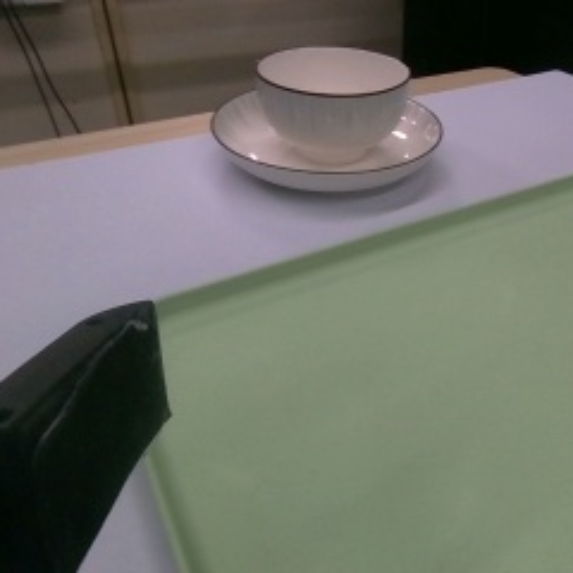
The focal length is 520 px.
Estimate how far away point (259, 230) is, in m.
0.342
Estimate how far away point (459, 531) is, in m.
0.188
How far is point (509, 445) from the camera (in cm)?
21.7
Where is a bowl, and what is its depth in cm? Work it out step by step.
Position in the image: (356, 111)
Edge pixels: (263, 106), (404, 106)
Apparent span = 404 - 263 = 141 px
Actual span ≈ 9.9 cm
Distance = focal length × actual span / apparent span = 520 × 9.9 / 141 = 36.5 cm
